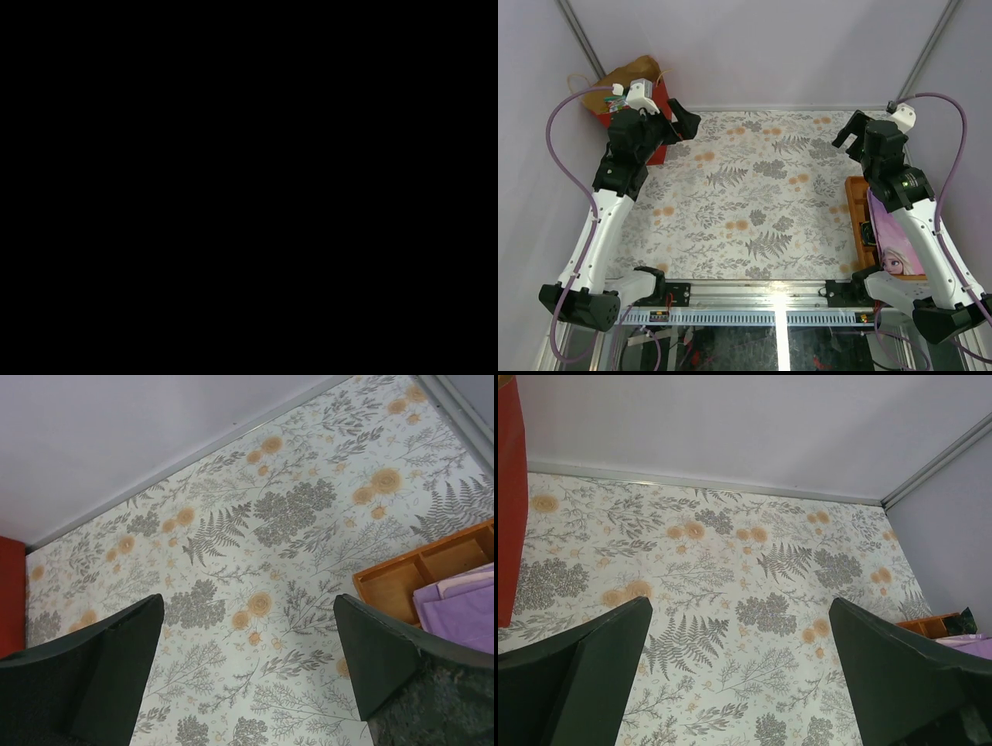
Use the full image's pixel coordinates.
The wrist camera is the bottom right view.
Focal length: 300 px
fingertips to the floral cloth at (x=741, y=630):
40.8 cm
